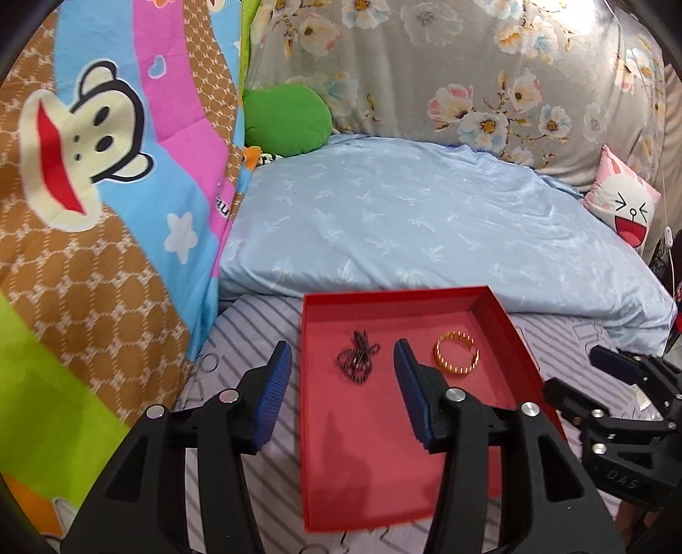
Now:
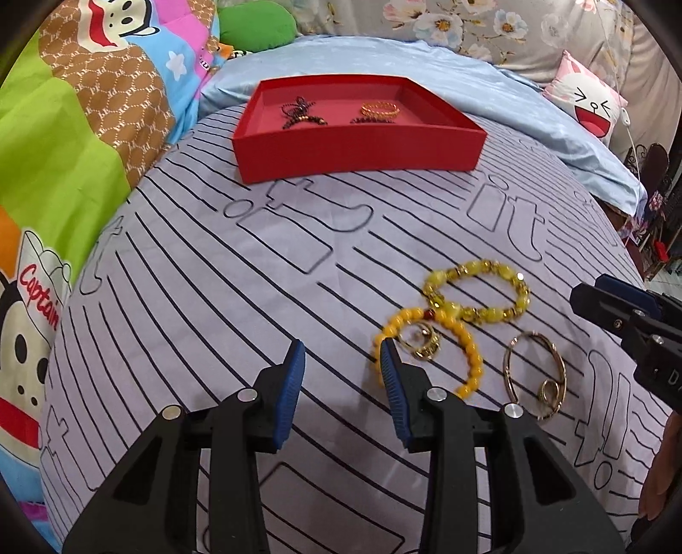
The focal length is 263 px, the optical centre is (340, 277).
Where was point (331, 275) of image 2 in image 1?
out of view
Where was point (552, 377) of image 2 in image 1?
out of view
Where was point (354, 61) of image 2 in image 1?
[412, 214]
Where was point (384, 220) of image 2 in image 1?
out of view
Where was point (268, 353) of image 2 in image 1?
out of view
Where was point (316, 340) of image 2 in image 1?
out of view
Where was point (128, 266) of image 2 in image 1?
out of view
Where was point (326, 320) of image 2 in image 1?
out of view
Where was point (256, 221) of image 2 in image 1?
out of view
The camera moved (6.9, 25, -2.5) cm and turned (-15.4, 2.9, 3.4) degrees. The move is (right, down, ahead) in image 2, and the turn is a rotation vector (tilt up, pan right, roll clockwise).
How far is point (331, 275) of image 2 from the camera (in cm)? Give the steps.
Match in image 1: out of view, so can't triangulate
Depth: about 16.7 cm
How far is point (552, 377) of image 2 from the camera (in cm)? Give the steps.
Match in image 1: out of view, so can't triangulate
Depth: about 12.4 cm
